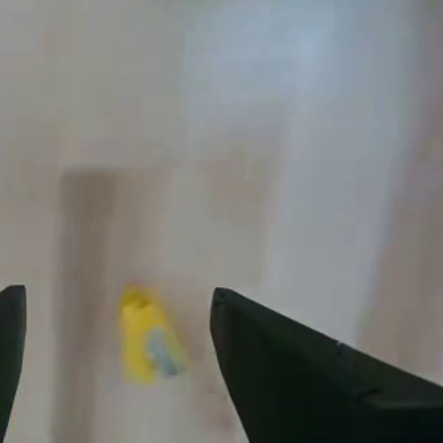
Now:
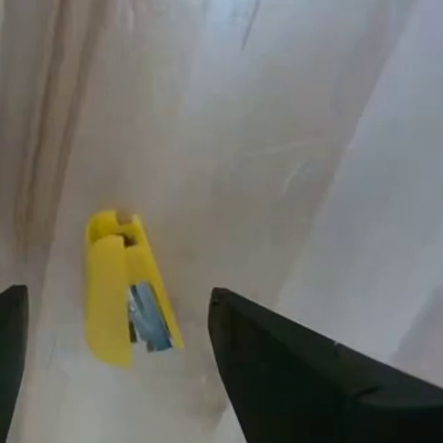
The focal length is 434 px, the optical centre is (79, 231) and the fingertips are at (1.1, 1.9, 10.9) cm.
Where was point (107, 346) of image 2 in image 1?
[136, 374]
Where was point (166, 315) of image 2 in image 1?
[178, 350]
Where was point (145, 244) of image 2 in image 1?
[153, 304]
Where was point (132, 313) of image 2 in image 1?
[147, 346]
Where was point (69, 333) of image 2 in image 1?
[113, 368]
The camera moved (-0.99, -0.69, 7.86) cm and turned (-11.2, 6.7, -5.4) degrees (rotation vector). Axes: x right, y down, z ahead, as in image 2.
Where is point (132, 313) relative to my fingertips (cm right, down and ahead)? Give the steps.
In image 1: (147, 346)
Lens distortion: small
With the camera's turn undone = (147, 346) rotated by (11.2, -6.7, 5.4) degrees = (88, 261)
Parallax in y = 261 − 313 = -52 px
Pixels from centre = 261 − 231 = 30 px
Depth = (focal length × move down − pixels from centre × move ahead) ÷ parallax = (434 × (-0.69) − 30 × 7.86) ÷ (-52) = (-299.46 − 235.8) ÷ (-52) = -535.26 ÷ (-52) = 10.3 cm
Right of the camera = (x − centre x) × depth ÷ focal length = (132 − 79) × 10.3 ÷ 434 = 1.3 cm
Down from the camera = (y − centre y) × depth ÷ focal length = (313 − 231) × 10.3 ÷ 434 = 1.9 cm
Offset = (right, down, depth) − fingertips = (1.3, 1.9, 10.3) − (1.1, 1.9, 10.9) = (0.2, 0.0, -0.6) cm
Between the fingers? yes
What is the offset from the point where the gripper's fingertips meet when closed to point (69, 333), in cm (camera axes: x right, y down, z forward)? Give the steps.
In image 1: (113, 368)
Lens distortion: small
With the camera's turn undone = (113, 368) rotated by (11.2, -6.7, 5.4) degrees = (53, 279)
Parallax in y = 279 − 333 = -54 px
Pixels from centre = 279 − 231 = 48 px
Depth = (focal length × move down − pixels from centre × move ahead) ÷ parallax = (434 × (-0.69) − 48 × 7.86) ÷ (-54) = (-299.46 − 377.28) ÷ (-54) = -676.74 ÷ (-54) = 12.5 cm
Right of the camera = (x − centre x) × depth ÷ focal length = (69 − 79) × 12.5 ÷ 434 = -0.3 cm
Down from the camera = (y − centre y) × depth ÷ focal length = (333 − 231) × 12.5 ÷ 434 = 2.9 cm
Offset = (right, down, depth) − fingertips = (-0.3, 2.9, 12.5) − (1.1, 1.9, 10.9) = (-1.4, 1.0, 1.6) cm
Between the fingers? maybe
